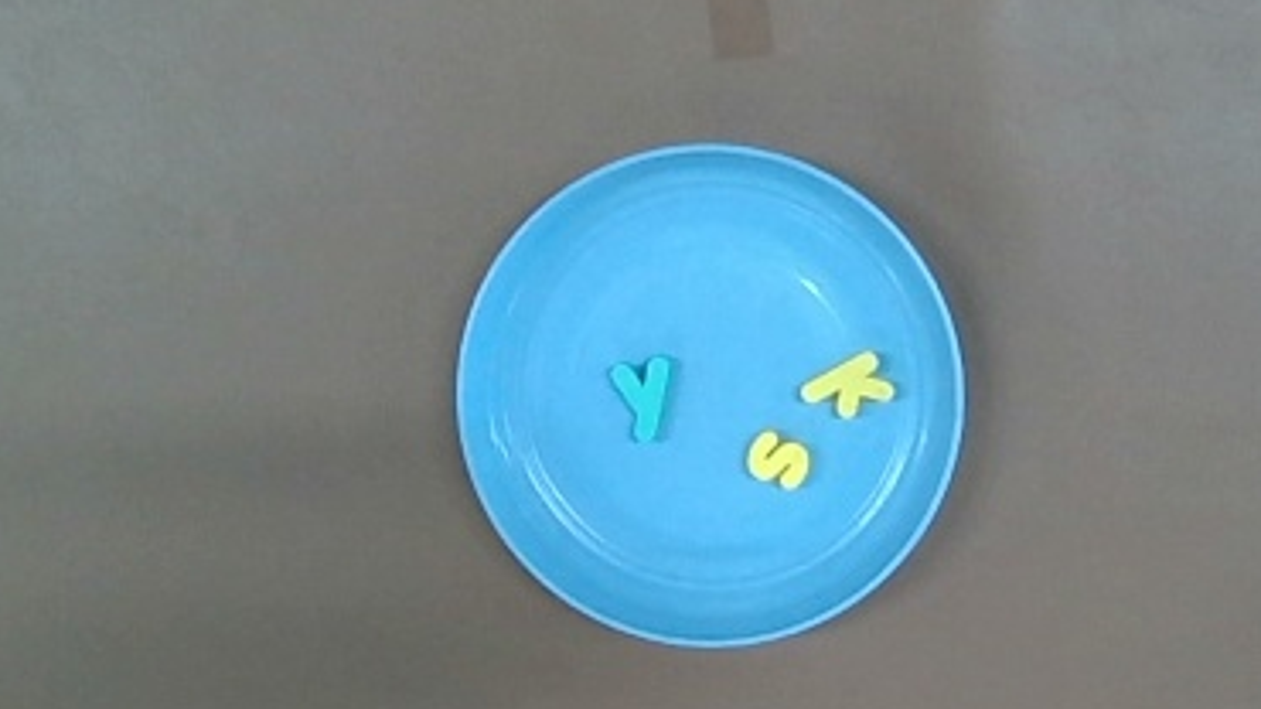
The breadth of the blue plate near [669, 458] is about 196 millimeters.
